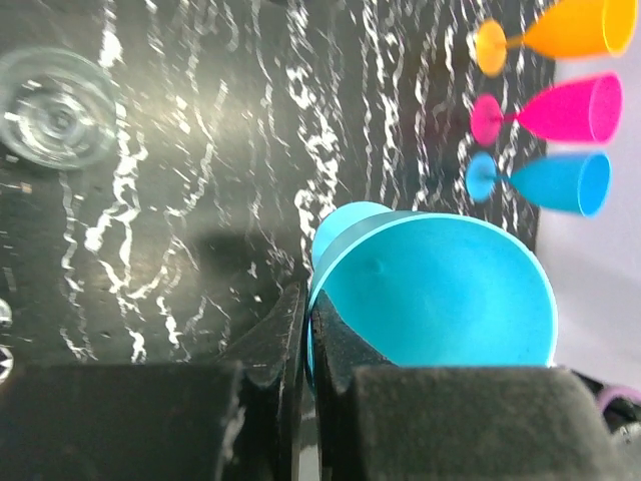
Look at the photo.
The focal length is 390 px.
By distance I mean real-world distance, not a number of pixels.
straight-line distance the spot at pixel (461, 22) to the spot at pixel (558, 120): 0.19 metres
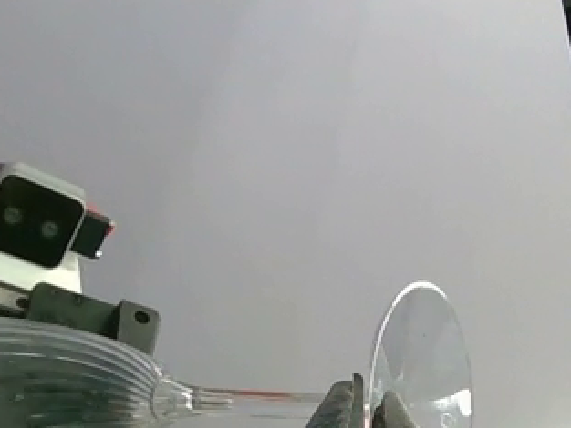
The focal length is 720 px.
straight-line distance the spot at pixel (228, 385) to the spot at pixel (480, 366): 0.31 metres
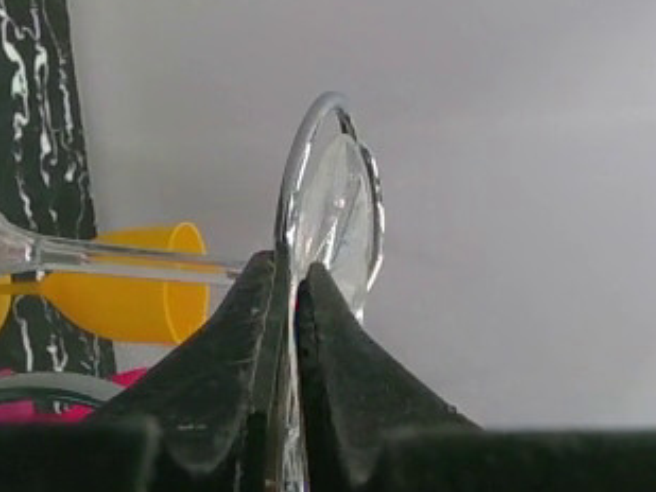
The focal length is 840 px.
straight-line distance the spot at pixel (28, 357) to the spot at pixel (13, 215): 0.12 metres
